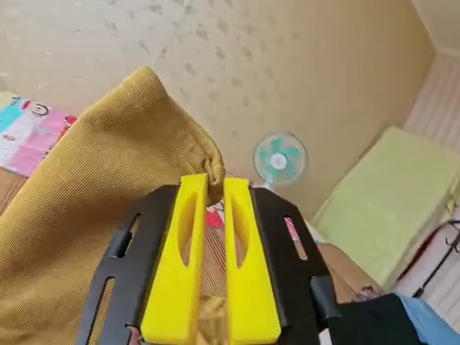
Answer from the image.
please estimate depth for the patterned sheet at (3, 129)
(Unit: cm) 76.8 centimetres or so.
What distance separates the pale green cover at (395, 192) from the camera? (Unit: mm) It's roughly 1886 millimetres from the lens.
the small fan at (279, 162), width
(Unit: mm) About 348 millimetres, judging by the image.
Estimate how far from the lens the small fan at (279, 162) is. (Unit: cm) 157.7 centimetres, roughly.
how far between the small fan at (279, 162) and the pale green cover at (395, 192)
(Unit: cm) Best guess: 120.9 centimetres.
